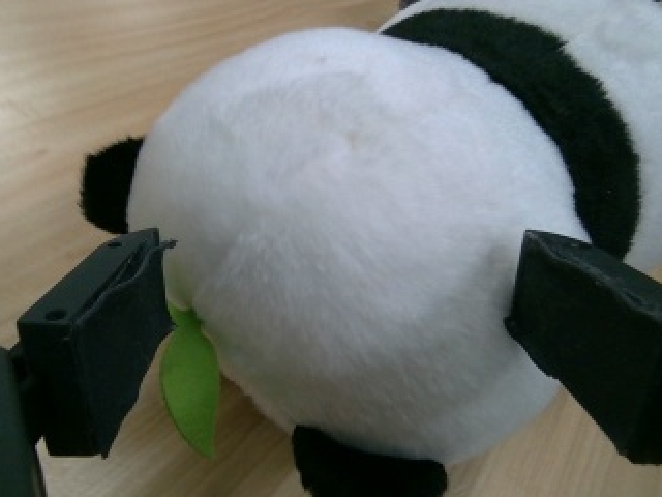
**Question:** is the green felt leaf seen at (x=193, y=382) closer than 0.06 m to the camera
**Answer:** no

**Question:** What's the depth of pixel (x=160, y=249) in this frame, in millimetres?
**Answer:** approximately 91 mm

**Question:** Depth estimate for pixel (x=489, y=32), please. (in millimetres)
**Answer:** approximately 142 mm

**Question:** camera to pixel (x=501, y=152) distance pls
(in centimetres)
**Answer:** approximately 11.9 cm

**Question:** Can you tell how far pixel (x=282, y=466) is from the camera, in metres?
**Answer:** approximately 0.152 m

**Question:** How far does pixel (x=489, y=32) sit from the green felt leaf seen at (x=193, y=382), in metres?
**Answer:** approximately 0.133 m

